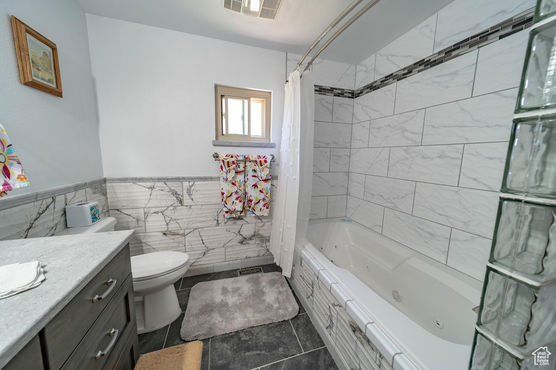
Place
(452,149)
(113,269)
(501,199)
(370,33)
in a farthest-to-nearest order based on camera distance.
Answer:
1. (370,33)
2. (452,149)
3. (113,269)
4. (501,199)

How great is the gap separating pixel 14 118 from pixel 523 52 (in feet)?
8.40

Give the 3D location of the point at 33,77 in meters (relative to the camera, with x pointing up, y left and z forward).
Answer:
(0.57, 1.28, 1.00)

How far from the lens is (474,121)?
3.69 feet

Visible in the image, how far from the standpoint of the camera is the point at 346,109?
2.06 meters

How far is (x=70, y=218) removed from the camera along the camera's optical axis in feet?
3.94

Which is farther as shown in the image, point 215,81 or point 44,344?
point 215,81

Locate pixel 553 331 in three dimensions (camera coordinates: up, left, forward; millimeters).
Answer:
(-249, -467, 322)

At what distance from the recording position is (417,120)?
1.44m

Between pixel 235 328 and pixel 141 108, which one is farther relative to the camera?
pixel 141 108

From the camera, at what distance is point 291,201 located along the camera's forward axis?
5.17ft

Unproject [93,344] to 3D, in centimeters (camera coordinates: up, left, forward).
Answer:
(-53, 61, 63)

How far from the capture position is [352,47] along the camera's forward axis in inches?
68.2

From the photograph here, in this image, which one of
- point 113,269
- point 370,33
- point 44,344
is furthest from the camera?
point 370,33

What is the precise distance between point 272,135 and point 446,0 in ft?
4.92

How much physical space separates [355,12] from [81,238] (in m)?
2.09

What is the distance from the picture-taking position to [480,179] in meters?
1.10

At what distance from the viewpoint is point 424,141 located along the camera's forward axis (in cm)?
139

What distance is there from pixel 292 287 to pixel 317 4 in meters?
2.21

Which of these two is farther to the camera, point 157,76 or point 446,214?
point 157,76

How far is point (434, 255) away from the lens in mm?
1348

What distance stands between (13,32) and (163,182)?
1.09m

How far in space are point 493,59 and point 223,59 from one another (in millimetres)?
1861
